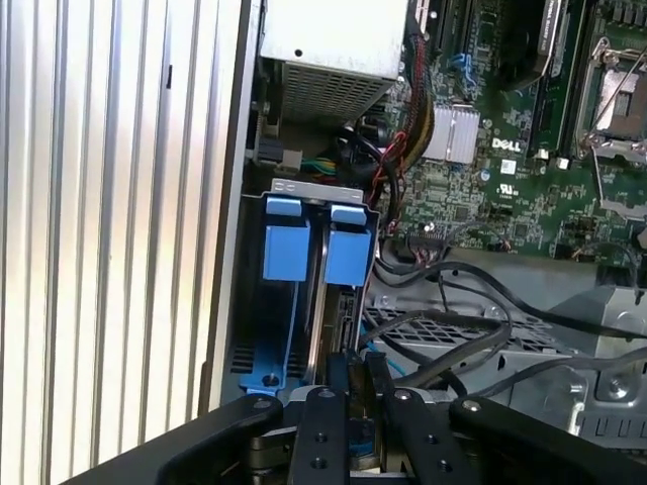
the disk at x=349, y=262 depth from viewpoint: 19.5 cm
the disk at x=349, y=262 distance from the surface at x=216, y=74: 22.7 cm
the surface at x=178, y=163 to the surface at x=608, y=353 dist: 36.1 cm
camera-to-surface at x=624, y=142 distance: 34.4 cm
line length the surface at x=343, y=278 to the surface at x=220, y=39: 24.7 cm
the surface at x=178, y=163 camera distance: 33.5 cm
distance to the surface at x=216, y=74 minus distance to the surface at x=608, y=353: 4.6 cm
